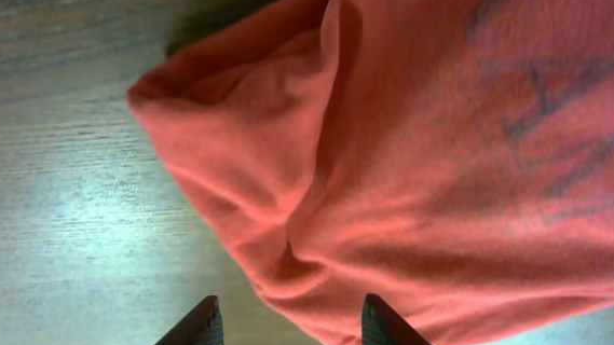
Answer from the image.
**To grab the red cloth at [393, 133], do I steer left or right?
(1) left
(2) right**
(2) right

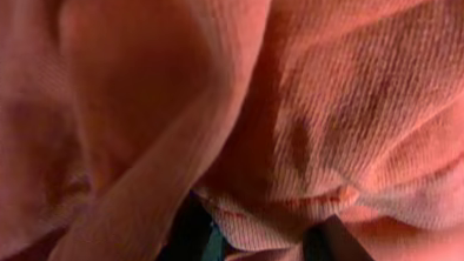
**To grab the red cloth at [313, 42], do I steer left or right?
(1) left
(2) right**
(2) right

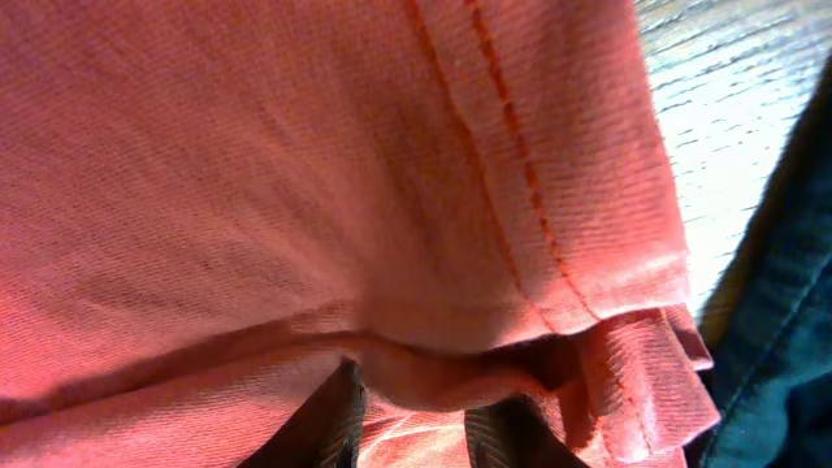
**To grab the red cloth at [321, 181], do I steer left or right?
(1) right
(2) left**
(2) left

